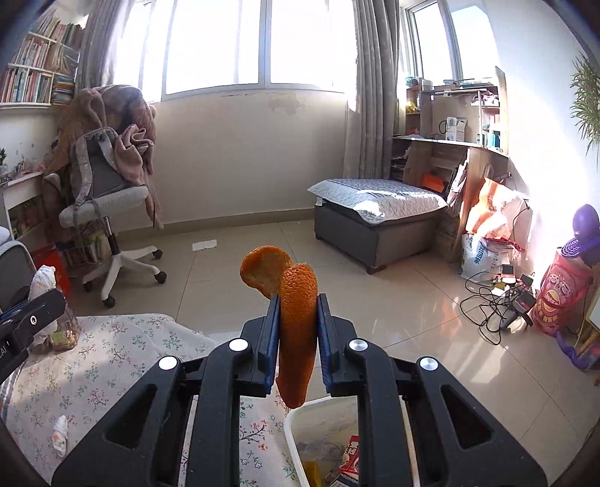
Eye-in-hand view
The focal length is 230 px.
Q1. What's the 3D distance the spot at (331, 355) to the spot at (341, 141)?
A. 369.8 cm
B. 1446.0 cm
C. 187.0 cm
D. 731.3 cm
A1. C. 187.0 cm

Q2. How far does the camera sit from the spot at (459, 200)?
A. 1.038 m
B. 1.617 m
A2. A. 1.038 m

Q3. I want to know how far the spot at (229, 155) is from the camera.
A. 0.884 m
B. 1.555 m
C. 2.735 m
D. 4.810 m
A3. B. 1.555 m

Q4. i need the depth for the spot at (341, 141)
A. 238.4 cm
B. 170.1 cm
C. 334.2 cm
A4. B. 170.1 cm

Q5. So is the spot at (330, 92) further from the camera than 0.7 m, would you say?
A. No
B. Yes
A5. B. Yes

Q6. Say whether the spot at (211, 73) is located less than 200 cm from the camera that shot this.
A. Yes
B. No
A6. A. Yes

